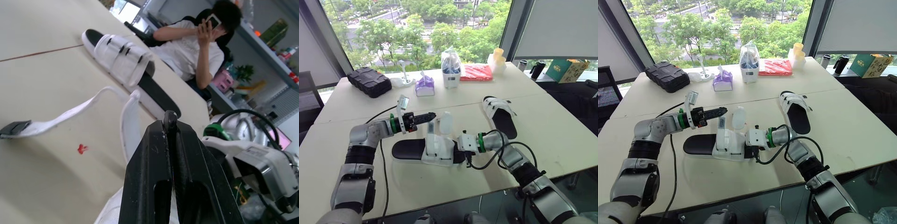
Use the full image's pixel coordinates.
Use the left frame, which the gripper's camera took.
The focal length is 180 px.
Out of the surface at <275, 138> and the surface at <164, 30>, which is closer in?
The surface at <275, 138>.

Between the person located at <199, 47> and the surface at <140, 56>, which is at greater depth?
The person located at <199, 47>.

Range to the surface at <222, 27>? Use centimetres. No need to be exact. Say it as you would aloud.
One hundred fourteen centimetres.

From where this photo was taken, how far away is the surface at <140, 149>? Use centimetres. No need to be exact. Say it as you would aloud.
Seven centimetres.

Which lies at the greater depth: the surface at <266, 190> or the surface at <114, 179>?
The surface at <114, 179>.

Determine the distance from the surface at <266, 190> to the person located at <199, 47>. Use centimetres. No need to be exact. Say it as you would aloud.
One hundred nine centimetres.

